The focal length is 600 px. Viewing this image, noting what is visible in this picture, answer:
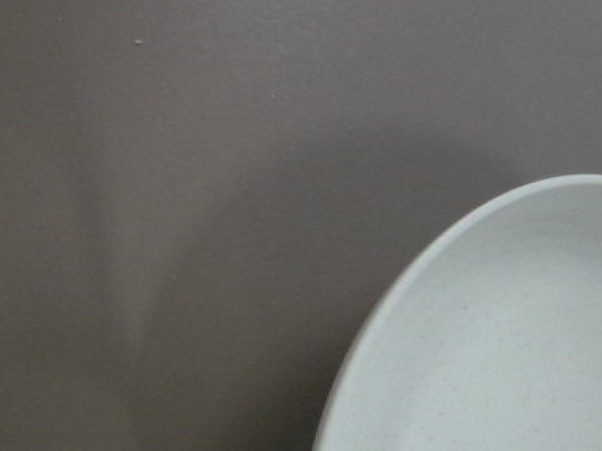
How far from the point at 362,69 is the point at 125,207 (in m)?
0.10

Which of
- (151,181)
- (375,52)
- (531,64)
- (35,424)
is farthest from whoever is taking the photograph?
(531,64)

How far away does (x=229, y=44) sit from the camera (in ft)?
0.69

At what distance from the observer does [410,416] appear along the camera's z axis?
196 mm

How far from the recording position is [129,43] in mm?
197

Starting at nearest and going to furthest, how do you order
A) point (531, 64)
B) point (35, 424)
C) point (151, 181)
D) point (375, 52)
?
1. point (35, 424)
2. point (151, 181)
3. point (375, 52)
4. point (531, 64)

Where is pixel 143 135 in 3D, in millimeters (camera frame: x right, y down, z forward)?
(-51, -29, 195)

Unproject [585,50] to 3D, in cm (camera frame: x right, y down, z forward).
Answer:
(12.4, -7.6, 27.2)

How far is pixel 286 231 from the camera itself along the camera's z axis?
0.689ft

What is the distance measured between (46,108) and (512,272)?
16.2cm

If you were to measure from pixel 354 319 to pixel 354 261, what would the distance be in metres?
0.02

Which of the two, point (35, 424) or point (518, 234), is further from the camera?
point (518, 234)

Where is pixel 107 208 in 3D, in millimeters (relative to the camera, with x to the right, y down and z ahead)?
(-61, -5, 188)

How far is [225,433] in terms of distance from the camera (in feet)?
0.64

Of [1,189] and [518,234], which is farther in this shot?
[518,234]

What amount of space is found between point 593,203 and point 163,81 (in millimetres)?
149

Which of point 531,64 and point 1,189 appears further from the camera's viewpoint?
point 531,64

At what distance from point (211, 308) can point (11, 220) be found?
68 mm

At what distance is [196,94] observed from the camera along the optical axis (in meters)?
0.20

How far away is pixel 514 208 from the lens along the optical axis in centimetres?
19.8

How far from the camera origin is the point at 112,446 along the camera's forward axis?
0.594ft

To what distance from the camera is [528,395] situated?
21.5 centimetres

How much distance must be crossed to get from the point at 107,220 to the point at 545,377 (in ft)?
0.53
